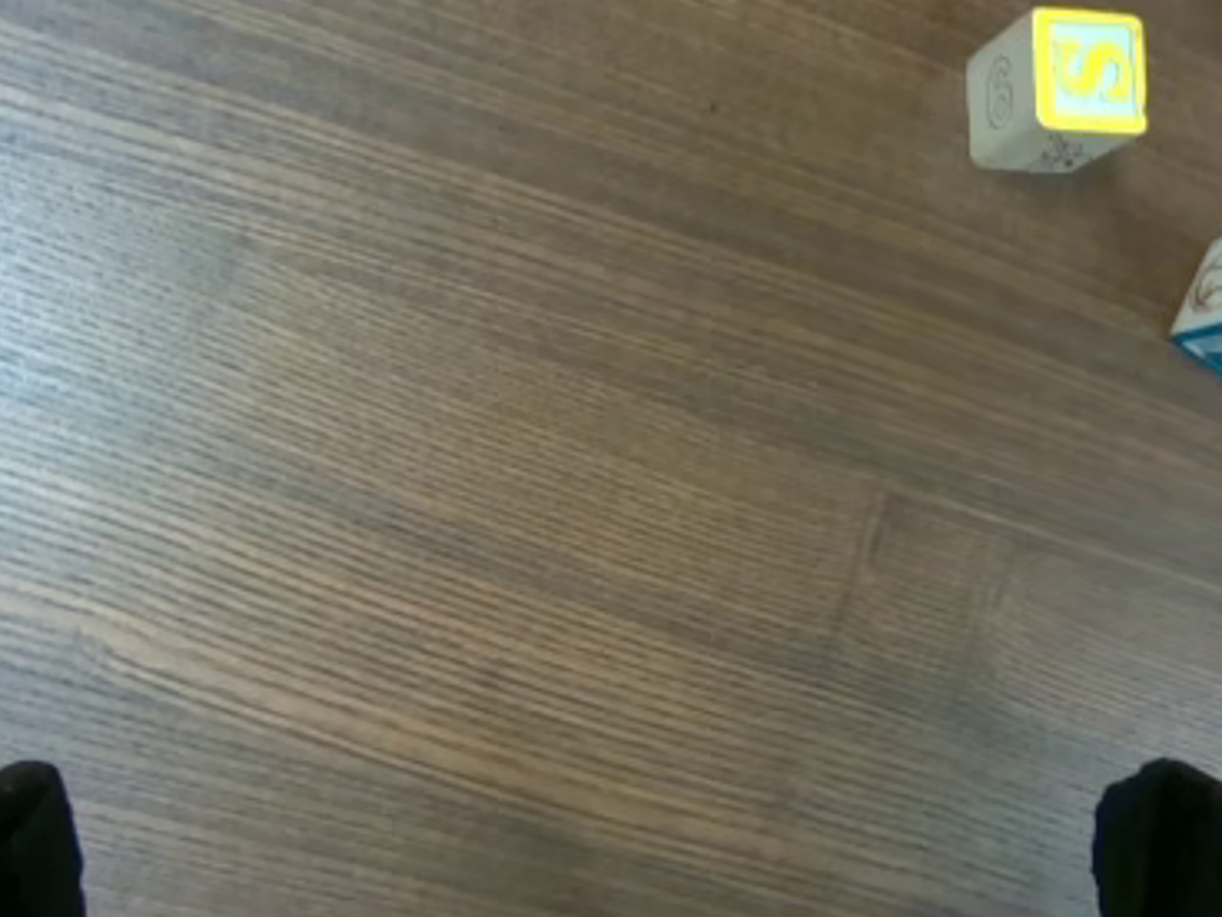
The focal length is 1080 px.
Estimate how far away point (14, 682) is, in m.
0.226
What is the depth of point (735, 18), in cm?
27.2
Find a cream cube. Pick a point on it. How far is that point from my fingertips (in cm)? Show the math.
Where the fingertips would meet: pixel (597, 820), depth ~ 9.5 cm
Cream cube: pixel (1057, 71), depth ~ 25.3 cm
Forward = object depth - fingertip depth = 25.3 - 9.5 = 15.8 cm
Right of the fingertips ~ 10.7 cm
Down from the fingertips ~ -12.0 cm
Straight-line distance = sqrt(forward**2 + right**2 + down**2) = sqrt(15.8**2 + 10.7**2 + (-12.0)**2) = 22.5 cm
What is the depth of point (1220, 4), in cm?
30.0
